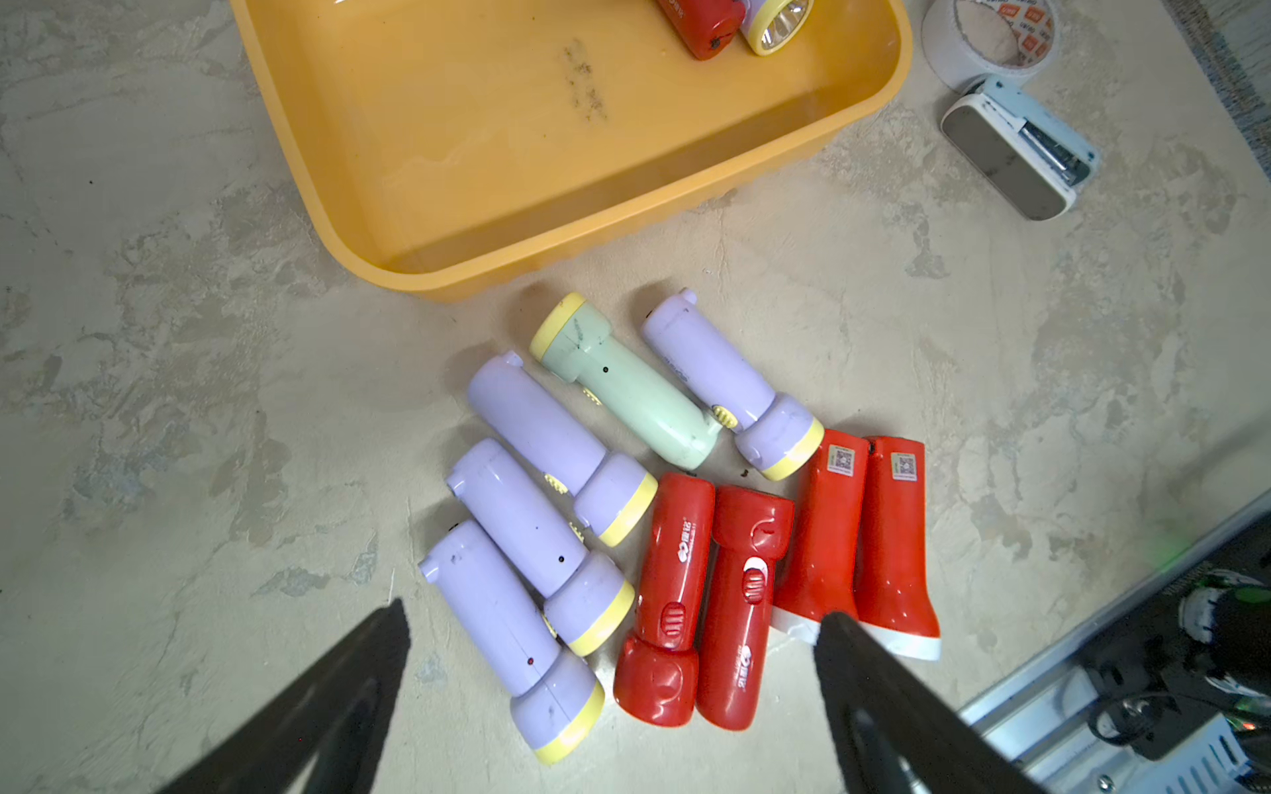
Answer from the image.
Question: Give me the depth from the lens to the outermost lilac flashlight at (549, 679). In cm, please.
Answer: Approximately 22.8 cm

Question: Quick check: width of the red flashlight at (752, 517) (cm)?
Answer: Approximately 3.4 cm

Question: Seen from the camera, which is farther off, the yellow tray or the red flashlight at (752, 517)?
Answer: The yellow tray

